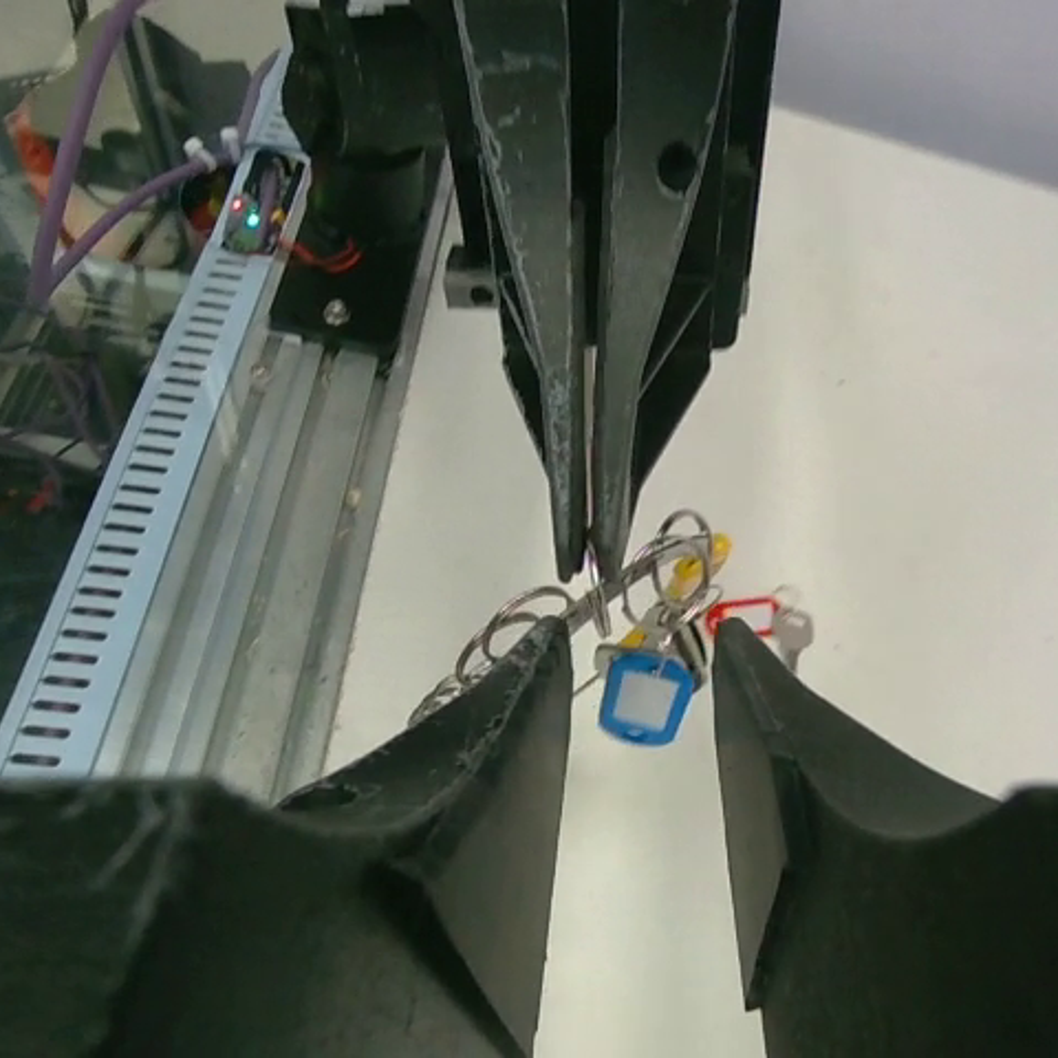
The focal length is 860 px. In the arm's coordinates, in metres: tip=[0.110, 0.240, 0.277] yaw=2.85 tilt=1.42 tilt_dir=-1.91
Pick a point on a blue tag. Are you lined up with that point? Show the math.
Blue tag: pixel (644, 684)
Going straight down, the gripper lands at: (478, 874)
Error right in the image ≈ 0.012 m
Error up in the image ≈ 0.007 m
Image right, in the arm's axes = (cos(yaw), sin(yaw)) = (cos(2.85), sin(2.85)) = (-0.958, 0.287)
Image up, in the arm's axes = (-sin(yaw), cos(yaw)) = (-0.287, -0.958)
Move = error right * image right + error up * image up = 0.012 * (-0.958, 0.287) + 0.007 * (-0.287, -0.958) = (-0.014, -0.003) m
New position = tip + move = (0.110, 0.240) + (-0.014, -0.003) = (0.096, 0.237) m
Distance to move = sqrt((-0.014)^2 + (-0.003)^2) = 0.014 m
Lined up (within 0.02 m)? 0.014 < 0.02, so yes
